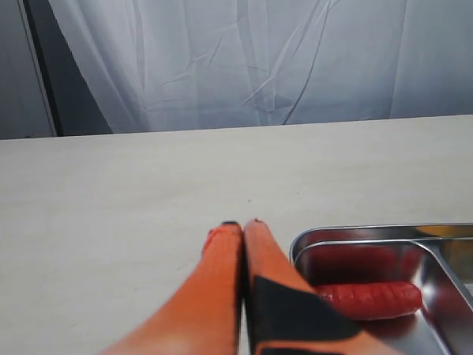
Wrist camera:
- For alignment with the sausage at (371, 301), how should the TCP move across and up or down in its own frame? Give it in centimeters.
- Right: 11 centimeters; down: 16 centimeters
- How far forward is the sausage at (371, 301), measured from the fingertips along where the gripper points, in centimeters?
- 15 centimeters
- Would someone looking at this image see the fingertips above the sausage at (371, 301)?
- Yes
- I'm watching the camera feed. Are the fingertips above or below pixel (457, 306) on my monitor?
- Above
